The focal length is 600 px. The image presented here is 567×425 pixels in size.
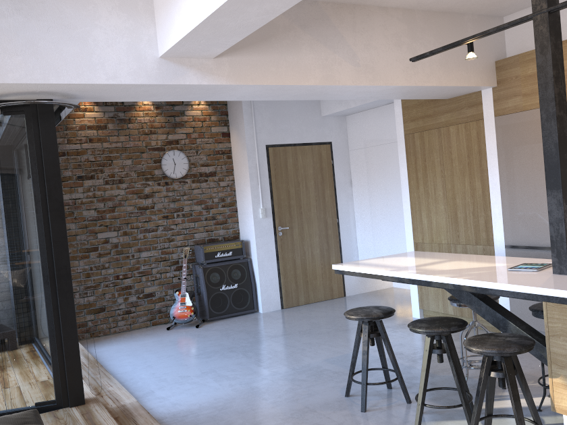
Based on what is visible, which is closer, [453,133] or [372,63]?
[372,63]

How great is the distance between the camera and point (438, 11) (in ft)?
16.1

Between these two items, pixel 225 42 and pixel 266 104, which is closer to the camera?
pixel 225 42

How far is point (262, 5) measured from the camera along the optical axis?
9.67ft

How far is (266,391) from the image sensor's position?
4.55 meters

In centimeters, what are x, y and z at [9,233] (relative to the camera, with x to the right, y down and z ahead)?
(-180, 14, 396)

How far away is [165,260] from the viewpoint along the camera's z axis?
749 centimetres

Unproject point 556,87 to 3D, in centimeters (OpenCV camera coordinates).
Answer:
(146, -67, 317)

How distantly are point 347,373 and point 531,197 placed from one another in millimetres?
2135

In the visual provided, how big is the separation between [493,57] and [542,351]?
2849 mm

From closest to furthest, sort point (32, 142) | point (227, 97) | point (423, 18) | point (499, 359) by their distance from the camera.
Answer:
point (499, 359) < point (32, 142) < point (227, 97) < point (423, 18)

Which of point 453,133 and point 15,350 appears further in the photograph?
point 453,133

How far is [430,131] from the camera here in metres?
6.03

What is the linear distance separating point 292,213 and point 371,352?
112 inches

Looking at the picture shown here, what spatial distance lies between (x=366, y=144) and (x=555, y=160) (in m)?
4.75

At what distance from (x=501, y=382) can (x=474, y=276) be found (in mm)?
633

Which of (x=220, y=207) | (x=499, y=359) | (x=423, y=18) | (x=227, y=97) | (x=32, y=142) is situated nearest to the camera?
(x=499, y=359)

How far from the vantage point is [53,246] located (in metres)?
3.97

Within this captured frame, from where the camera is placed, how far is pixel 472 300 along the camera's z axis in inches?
151

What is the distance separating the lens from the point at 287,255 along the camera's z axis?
306 inches

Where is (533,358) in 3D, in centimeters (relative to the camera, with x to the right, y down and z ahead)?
(198, 116, 471)

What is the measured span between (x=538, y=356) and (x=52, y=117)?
338 centimetres

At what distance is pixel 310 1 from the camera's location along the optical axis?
171 inches
